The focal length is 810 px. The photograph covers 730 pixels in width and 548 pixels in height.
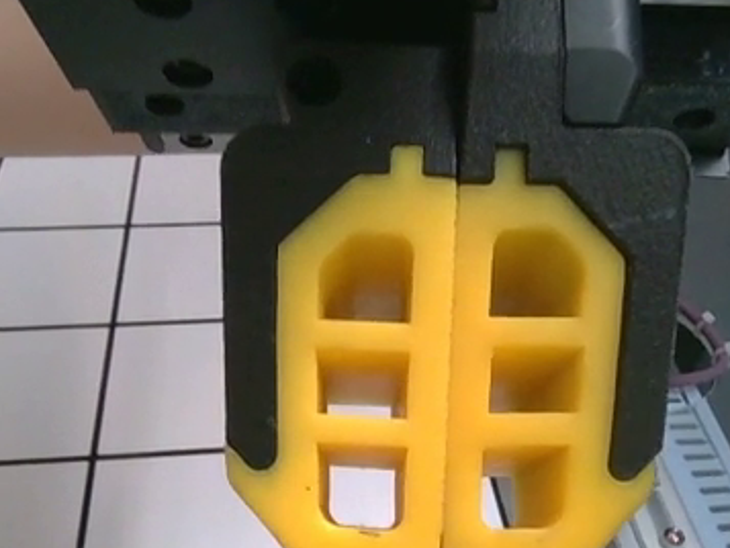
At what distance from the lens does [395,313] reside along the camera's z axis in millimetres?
106

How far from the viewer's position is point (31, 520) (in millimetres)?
368

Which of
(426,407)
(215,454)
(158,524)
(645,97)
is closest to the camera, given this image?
(426,407)

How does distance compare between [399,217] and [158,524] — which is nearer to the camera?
[399,217]

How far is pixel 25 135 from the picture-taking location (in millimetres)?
636

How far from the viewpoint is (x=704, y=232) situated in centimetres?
58.4

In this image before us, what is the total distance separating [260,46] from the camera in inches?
4.11

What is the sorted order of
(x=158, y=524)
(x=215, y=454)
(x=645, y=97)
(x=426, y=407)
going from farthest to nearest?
(x=215, y=454), (x=158, y=524), (x=645, y=97), (x=426, y=407)

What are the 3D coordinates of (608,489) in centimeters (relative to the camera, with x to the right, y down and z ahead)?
(2.8, 2.5, 9.2)

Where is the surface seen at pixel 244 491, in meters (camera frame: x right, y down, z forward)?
(-0.014, 0.025, 0.091)

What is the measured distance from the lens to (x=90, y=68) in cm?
10.9

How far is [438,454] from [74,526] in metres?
0.325

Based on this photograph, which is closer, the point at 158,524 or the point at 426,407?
the point at 426,407

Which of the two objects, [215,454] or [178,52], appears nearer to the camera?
[178,52]

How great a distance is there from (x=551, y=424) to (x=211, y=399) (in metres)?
0.360

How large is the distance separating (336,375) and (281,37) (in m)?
0.042

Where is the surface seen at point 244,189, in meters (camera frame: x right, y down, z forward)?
(-0.013, -0.009, 0.091)

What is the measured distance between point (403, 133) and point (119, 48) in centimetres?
3.9

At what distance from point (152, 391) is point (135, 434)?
0.031 metres

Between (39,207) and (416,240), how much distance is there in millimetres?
526

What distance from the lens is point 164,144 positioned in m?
0.136

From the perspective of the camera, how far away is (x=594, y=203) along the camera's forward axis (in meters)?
0.091

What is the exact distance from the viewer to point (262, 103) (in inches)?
4.68
